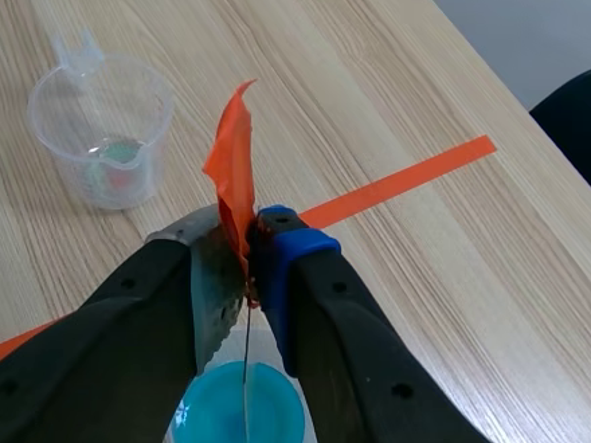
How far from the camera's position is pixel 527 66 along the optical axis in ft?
3.568

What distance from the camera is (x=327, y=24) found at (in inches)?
21.43

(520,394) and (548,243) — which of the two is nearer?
(520,394)

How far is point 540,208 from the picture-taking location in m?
0.484

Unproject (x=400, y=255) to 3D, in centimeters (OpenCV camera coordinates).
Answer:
(8.8, 2.9, 43.9)

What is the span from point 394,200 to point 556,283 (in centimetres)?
15.8

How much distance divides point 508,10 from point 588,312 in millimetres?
738

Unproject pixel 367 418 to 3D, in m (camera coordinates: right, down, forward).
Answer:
(0.008, 0.023, 0.062)

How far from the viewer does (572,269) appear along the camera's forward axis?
46.1cm

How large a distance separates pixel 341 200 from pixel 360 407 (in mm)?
392

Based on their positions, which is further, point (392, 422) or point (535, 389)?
point (535, 389)

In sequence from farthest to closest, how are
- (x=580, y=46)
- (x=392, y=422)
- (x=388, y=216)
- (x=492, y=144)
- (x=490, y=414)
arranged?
(x=580, y=46), (x=492, y=144), (x=388, y=216), (x=490, y=414), (x=392, y=422)

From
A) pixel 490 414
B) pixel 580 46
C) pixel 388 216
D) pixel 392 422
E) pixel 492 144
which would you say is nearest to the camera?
pixel 392 422

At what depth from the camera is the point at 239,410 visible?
1.166ft

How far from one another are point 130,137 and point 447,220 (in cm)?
28.1

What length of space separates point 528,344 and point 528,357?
1.1 centimetres

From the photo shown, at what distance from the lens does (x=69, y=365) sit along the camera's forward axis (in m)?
0.068

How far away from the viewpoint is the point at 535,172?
1.645 feet

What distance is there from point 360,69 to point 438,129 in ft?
0.324

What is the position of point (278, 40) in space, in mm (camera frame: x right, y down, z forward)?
(-17, -181, 523)

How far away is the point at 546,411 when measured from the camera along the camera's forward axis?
40.0 centimetres

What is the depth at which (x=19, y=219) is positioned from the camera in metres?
0.399

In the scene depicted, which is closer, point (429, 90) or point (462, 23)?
point (429, 90)
